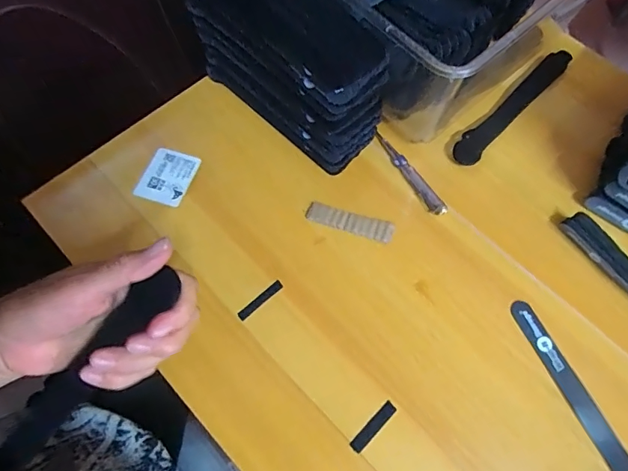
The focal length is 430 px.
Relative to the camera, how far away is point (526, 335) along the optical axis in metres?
0.38

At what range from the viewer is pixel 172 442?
521 mm

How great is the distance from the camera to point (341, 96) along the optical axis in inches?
14.22

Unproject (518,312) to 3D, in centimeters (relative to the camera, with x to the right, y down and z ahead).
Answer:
(19.0, 7.1, 38.8)

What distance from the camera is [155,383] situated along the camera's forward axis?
52.9 cm

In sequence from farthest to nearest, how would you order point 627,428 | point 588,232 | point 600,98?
point 600,98
point 588,232
point 627,428

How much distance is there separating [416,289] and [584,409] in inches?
6.81

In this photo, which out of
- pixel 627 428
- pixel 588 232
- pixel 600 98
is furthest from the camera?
pixel 600 98

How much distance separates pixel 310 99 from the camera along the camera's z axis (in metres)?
0.39

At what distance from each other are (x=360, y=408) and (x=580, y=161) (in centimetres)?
34.7

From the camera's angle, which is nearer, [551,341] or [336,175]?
[551,341]

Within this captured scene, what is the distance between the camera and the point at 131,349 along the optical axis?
0.27 m

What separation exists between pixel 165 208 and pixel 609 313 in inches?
17.46

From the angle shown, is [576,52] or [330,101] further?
[576,52]

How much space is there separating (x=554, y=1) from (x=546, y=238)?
0.22m

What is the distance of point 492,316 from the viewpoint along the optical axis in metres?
0.39

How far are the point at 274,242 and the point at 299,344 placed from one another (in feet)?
0.33

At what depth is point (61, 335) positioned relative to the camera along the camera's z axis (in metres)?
0.28

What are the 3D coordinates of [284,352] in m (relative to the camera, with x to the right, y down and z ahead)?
(-0.025, 0.103, 0.389)

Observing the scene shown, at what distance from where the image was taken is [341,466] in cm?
35.2

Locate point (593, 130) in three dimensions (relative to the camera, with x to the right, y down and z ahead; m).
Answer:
(0.314, -0.118, 0.457)

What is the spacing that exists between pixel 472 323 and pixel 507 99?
0.26 meters

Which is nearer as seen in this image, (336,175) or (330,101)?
(330,101)
